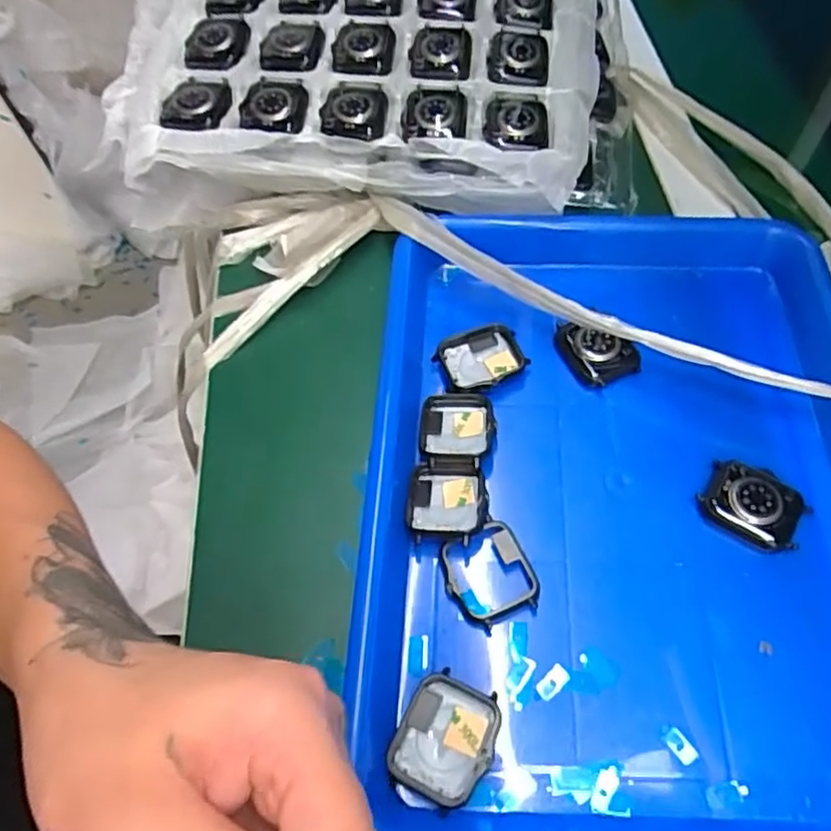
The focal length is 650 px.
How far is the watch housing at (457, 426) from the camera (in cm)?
34.0
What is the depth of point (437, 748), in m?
0.262
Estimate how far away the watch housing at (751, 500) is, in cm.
31.7
